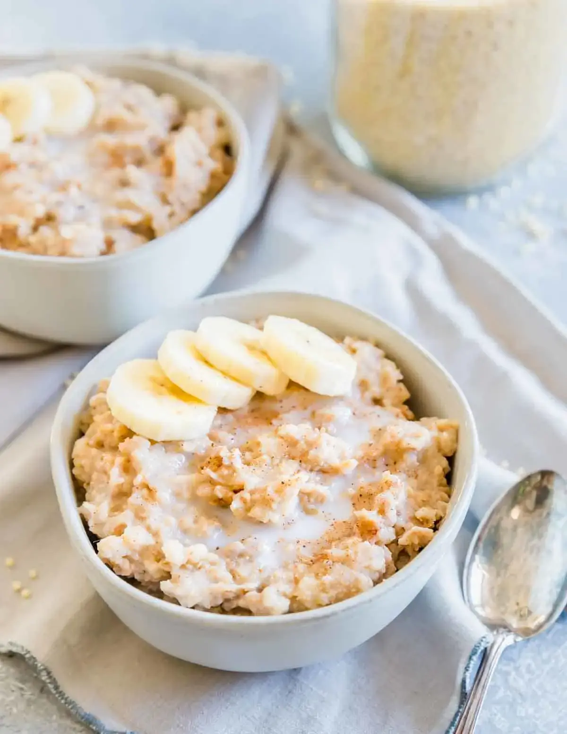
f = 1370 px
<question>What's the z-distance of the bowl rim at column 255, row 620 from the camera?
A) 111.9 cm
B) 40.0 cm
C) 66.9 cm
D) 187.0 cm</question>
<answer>B</answer>
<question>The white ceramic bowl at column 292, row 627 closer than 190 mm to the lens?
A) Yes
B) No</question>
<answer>B</answer>
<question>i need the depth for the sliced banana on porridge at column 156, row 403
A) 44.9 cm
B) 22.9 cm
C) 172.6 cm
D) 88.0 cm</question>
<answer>A</answer>
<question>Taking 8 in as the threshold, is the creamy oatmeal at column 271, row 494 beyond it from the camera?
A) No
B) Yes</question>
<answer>B</answer>
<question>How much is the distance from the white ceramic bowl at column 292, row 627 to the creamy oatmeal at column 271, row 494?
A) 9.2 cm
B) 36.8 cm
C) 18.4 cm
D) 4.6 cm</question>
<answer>D</answer>
